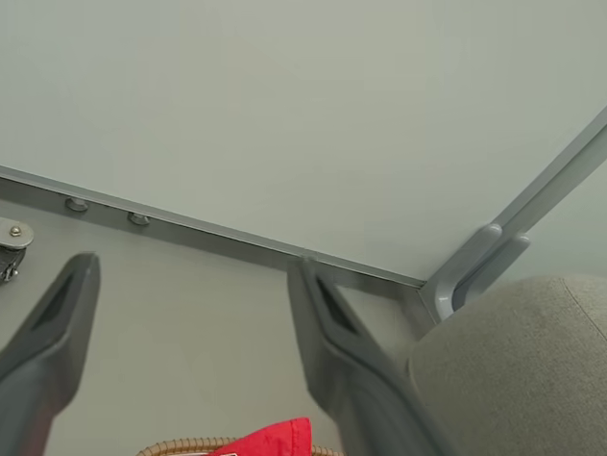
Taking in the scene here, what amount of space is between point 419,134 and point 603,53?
0.798 ft

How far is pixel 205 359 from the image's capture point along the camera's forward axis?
64.0 cm

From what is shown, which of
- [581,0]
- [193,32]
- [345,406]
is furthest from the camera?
[581,0]

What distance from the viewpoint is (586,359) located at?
52.0cm

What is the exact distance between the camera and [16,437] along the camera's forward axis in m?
0.055

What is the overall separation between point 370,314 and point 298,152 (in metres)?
0.374

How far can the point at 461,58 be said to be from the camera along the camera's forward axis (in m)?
0.663

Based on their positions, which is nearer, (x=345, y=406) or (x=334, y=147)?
(x=345, y=406)

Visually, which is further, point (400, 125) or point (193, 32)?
point (400, 125)

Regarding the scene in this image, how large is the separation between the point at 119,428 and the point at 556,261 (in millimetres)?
834

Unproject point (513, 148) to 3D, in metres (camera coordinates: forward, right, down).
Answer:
(0.784, 0.300, -0.116)

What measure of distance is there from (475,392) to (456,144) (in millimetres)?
353

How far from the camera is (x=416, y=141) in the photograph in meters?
0.733

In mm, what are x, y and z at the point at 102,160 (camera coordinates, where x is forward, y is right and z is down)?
(622, -280, -99)

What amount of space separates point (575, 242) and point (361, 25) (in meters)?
0.603

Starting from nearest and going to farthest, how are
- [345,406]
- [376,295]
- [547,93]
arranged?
[345,406], [547,93], [376,295]

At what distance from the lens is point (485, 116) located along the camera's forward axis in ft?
2.407

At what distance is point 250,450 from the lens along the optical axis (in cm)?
39.7

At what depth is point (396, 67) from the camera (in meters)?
0.649

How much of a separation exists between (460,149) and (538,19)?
18.5 centimetres

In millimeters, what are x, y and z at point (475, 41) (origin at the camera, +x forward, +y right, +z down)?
(653, 208, -231)

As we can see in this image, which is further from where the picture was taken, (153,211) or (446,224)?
(446,224)

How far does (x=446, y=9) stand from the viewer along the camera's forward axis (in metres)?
0.615
